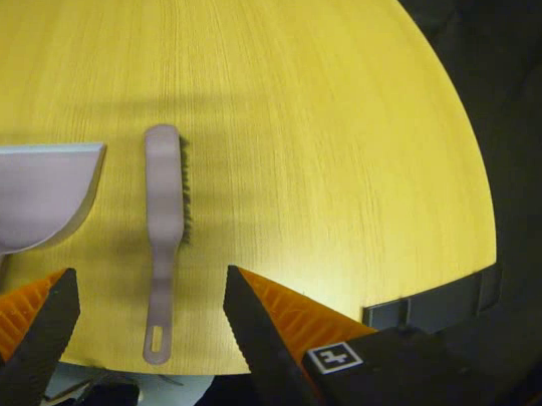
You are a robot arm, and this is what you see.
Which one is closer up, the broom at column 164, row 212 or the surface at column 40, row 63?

The broom at column 164, row 212

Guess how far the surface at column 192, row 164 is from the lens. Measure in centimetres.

33.6cm

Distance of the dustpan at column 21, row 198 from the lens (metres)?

0.289m

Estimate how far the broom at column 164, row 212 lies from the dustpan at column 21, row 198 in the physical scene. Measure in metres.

0.187m

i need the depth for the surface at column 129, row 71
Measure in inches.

13.7in

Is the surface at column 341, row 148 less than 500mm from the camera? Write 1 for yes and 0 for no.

1

